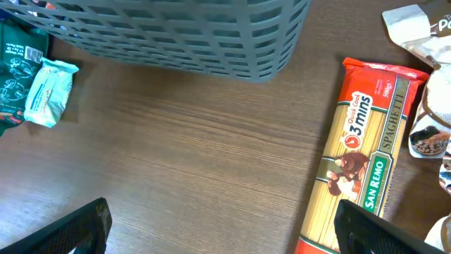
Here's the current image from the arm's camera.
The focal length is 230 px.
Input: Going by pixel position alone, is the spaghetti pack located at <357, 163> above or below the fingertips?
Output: above
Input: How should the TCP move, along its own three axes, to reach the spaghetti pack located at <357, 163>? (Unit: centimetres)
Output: 16.2 cm to the right, 8.4 cm down, 16.2 cm forward
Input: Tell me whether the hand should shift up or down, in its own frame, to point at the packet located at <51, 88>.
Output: down
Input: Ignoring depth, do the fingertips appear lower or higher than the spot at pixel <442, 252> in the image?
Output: higher
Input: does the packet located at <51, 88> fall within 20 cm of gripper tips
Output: no
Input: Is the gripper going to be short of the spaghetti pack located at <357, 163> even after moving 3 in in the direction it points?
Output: yes
